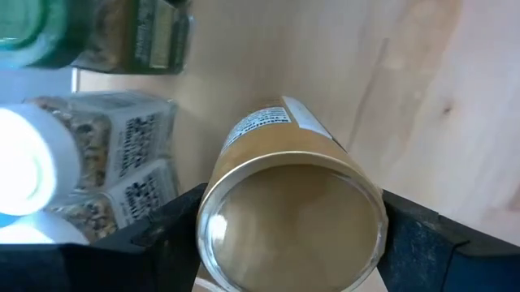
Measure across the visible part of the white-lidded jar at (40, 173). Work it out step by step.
Physical span ~ 3.8 cm
Edges: (40, 109), (40, 209)
Span in the image = 209 - 109 = 100 px
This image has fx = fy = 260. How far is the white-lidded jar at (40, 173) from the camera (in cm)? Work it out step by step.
Depth = focal length * physical span / span in the image = 260 * 3.8 / 100 = 9.9 cm
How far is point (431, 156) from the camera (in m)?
0.221
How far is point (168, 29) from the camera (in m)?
0.145
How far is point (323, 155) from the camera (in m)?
0.072
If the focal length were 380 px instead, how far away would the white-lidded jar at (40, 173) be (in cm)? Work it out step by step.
Depth = focal length * physical span / span in the image = 380 * 3.8 / 100 = 14.4 cm
